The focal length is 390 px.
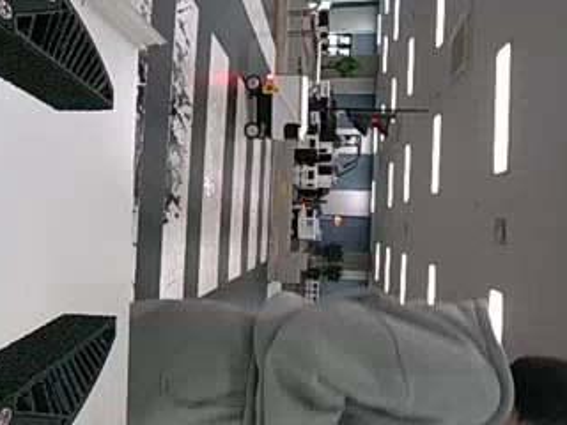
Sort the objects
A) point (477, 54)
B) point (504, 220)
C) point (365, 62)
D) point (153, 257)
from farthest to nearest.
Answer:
point (365, 62)
point (477, 54)
point (504, 220)
point (153, 257)

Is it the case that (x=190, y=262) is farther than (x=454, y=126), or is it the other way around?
(x=454, y=126)

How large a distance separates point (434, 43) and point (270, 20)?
295.8 centimetres

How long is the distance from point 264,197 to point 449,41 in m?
3.616

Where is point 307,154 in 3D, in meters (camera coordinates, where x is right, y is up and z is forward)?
(0.530, 1.329, 8.951)

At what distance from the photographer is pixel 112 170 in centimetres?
53.5

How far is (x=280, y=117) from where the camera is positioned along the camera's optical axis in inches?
174.42

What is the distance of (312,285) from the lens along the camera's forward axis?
10.181 m

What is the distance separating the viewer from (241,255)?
15.196 ft

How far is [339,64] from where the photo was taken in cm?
965.4

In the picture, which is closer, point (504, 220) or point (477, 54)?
point (504, 220)

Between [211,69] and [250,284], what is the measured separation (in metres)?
2.962

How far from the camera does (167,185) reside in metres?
2.469

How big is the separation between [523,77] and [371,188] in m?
6.292

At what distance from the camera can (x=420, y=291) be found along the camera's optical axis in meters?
6.918

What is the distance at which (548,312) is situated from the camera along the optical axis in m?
2.996

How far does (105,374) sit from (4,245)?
26.9cm

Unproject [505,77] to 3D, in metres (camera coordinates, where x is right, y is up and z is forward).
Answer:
(2.173, 1.333, 3.901)

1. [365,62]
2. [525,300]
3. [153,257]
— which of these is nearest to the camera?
[153,257]

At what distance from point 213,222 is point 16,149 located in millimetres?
3112

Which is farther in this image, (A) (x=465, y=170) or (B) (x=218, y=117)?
(A) (x=465, y=170)

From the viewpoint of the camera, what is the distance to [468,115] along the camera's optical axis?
491.9cm

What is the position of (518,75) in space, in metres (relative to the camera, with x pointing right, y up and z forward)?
(2.149, 1.265, 3.661)
